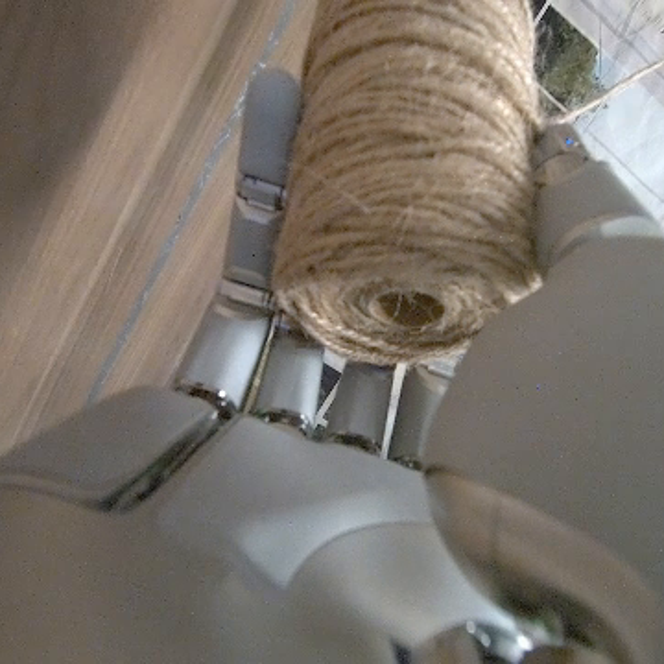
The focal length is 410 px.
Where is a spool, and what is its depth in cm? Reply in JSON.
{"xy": [410, 176], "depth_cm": 8.6}
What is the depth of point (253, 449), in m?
0.07
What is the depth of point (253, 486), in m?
0.07
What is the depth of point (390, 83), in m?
0.09
